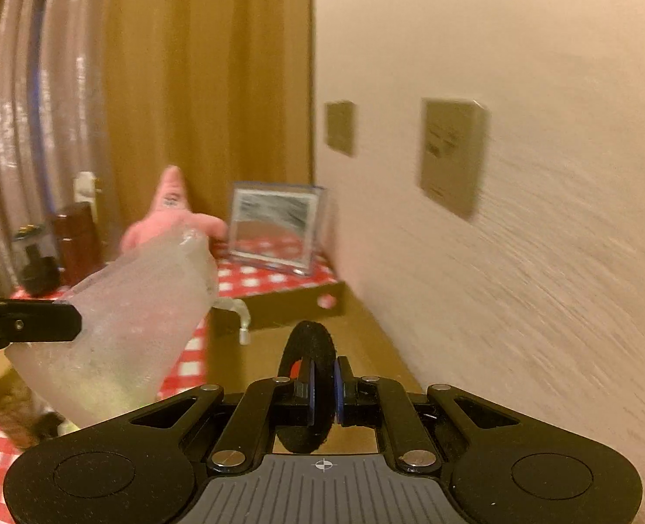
### Give me the direct distance from pixel x=407, y=248 to pixel x=268, y=313. I need it in millimetres.
240

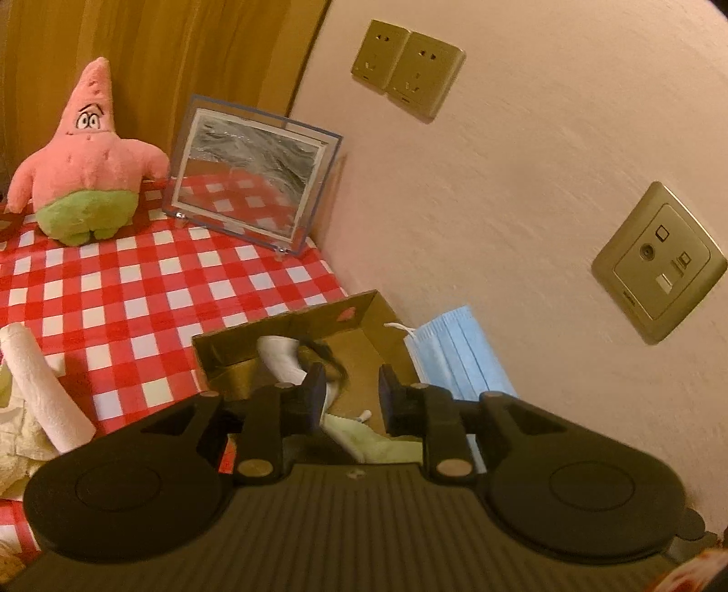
### Give me the direct distance from pixel x=223, y=352 to pixel x=90, y=114. I need it in millimetres.
358

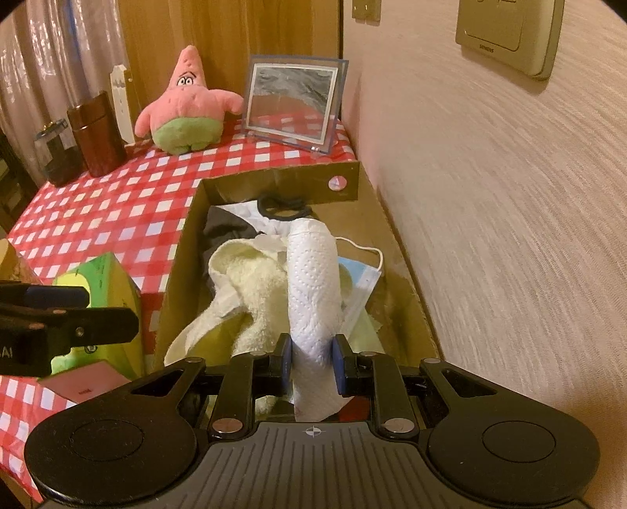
### Give me the direct distance from pixel x=274, y=357 to pixel x=131, y=316. I need it in millimetres.
84

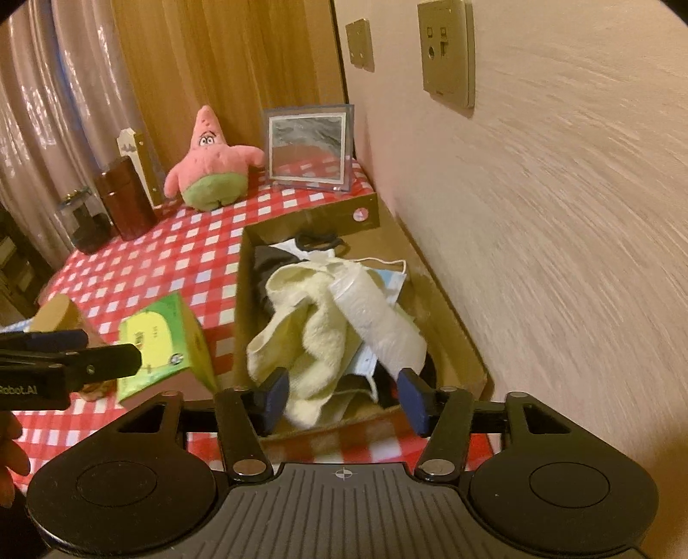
### Give me the direct distance from pixel x=304, y=178 to pixel x=307, y=400. I need it in millimetres.
486

